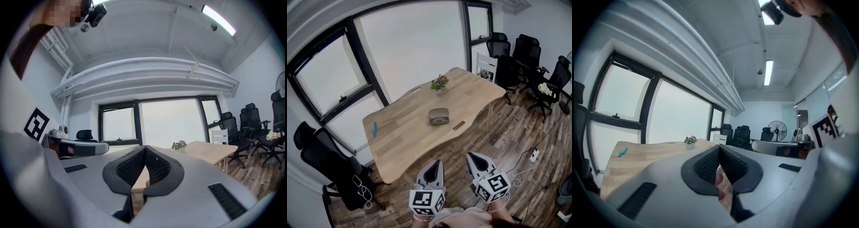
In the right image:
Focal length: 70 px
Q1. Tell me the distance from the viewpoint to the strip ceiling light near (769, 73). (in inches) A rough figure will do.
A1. 64 in

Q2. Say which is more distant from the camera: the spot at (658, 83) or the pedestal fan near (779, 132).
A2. the pedestal fan near (779, 132)

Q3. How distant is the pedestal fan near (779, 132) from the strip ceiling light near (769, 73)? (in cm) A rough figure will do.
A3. 215 cm

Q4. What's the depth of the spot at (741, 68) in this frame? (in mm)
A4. 2290 mm

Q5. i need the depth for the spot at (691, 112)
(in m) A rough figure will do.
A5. 1.57 m

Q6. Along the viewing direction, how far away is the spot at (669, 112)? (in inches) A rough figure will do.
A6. 44 in

